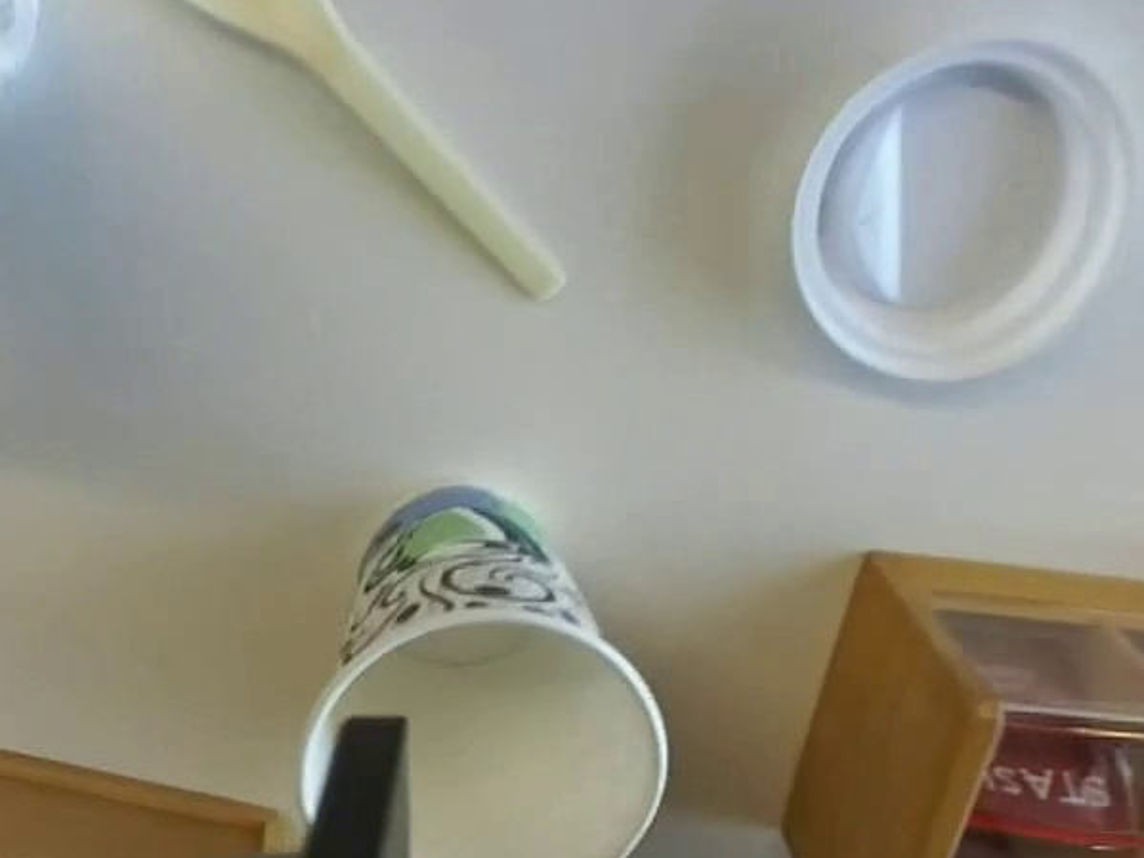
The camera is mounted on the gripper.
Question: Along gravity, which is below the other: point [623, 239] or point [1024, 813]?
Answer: point [623, 239]

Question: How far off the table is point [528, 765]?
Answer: 6.4 cm

